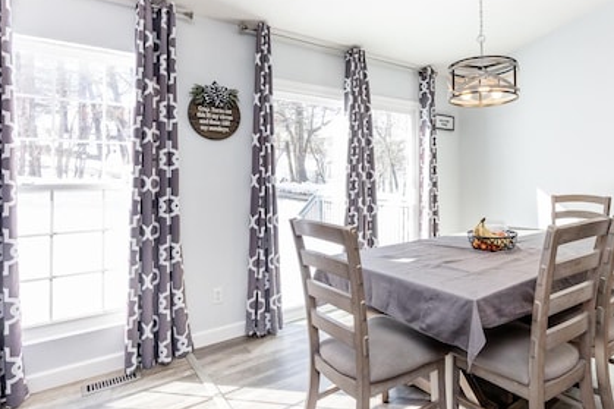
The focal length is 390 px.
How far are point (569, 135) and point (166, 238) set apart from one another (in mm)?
3707

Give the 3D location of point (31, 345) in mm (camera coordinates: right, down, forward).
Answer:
(-1599, 836, 2644)

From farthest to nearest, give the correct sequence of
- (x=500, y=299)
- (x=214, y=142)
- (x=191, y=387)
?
(x=214, y=142)
(x=191, y=387)
(x=500, y=299)

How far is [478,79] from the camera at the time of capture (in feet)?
6.74

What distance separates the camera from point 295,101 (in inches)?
140

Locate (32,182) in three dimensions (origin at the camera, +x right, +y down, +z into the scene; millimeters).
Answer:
(-1636, -140, 2697)

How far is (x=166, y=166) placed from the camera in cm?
285

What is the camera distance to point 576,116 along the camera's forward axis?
3368 mm

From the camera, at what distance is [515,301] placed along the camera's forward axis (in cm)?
147

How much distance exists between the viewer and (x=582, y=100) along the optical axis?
10.9 feet

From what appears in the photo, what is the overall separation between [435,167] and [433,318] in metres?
2.94

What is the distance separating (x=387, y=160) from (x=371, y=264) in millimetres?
2363

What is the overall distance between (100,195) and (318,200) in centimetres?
178

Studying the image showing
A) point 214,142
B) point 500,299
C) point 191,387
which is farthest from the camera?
point 214,142

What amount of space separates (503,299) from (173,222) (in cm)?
222

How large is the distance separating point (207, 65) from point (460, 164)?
312 centimetres

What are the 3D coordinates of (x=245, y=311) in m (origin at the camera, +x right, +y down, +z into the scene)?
(-0.46, 0.86, 3.27)

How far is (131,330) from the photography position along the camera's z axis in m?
2.78

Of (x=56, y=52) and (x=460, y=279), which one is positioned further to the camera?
(x=56, y=52)

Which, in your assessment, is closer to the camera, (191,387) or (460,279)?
(460,279)

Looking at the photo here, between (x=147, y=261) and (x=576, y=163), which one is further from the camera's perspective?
(x=576, y=163)

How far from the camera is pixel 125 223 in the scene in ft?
9.71

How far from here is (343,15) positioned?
10.3 feet
